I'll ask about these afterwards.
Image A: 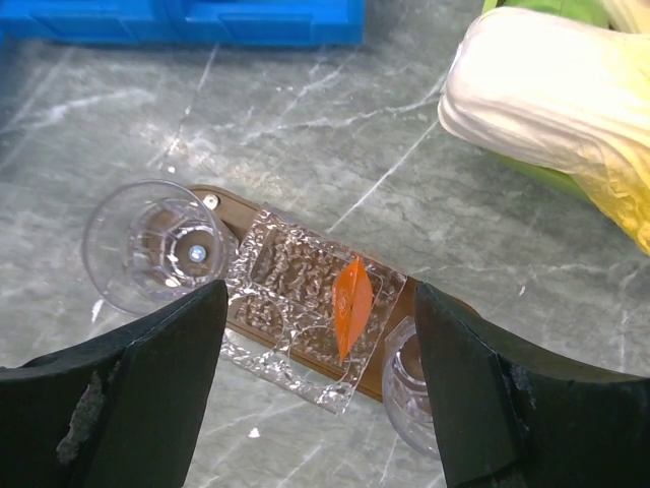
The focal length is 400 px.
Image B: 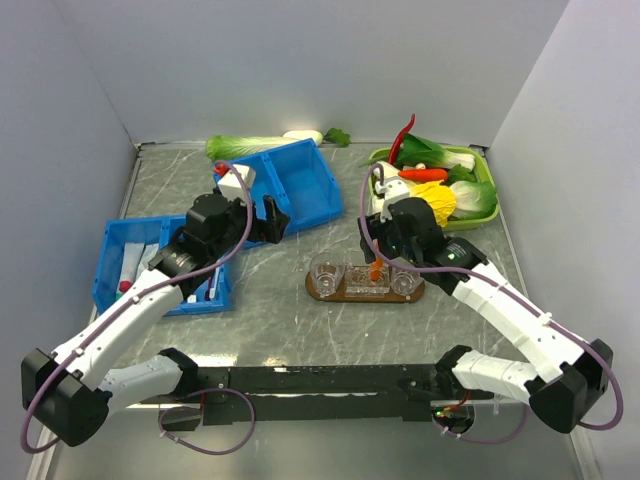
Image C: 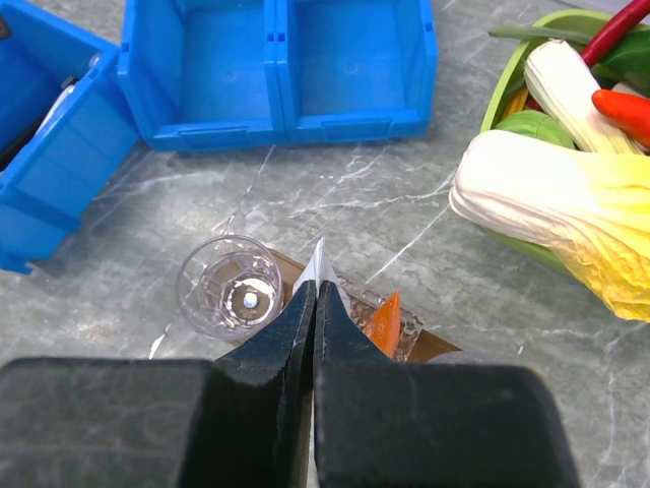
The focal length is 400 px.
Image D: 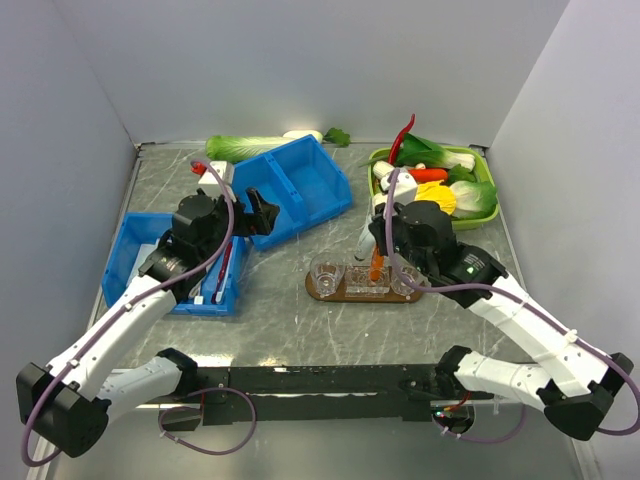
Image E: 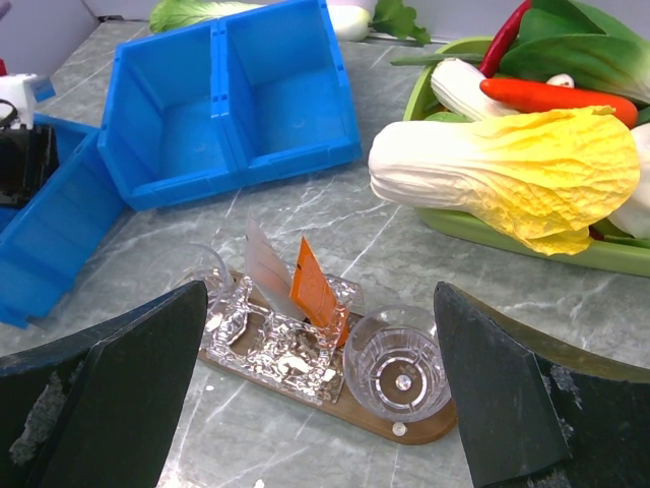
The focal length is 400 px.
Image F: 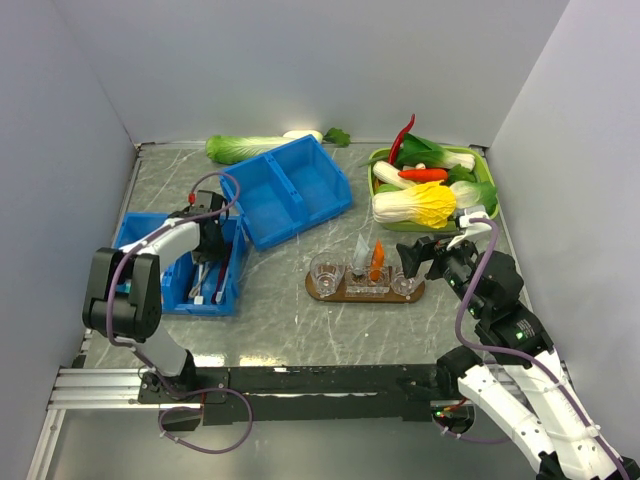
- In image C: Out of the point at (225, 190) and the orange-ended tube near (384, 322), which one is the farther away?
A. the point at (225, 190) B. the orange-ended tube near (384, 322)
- A
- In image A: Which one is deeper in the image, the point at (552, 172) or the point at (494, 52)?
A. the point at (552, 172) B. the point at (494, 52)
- A
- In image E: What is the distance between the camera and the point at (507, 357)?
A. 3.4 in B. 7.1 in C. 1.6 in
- A
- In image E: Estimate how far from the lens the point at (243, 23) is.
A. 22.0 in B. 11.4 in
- A
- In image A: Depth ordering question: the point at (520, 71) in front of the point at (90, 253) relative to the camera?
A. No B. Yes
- B
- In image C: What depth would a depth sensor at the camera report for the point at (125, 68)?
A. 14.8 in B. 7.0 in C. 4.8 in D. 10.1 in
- A
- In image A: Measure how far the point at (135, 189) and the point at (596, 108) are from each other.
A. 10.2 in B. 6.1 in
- A
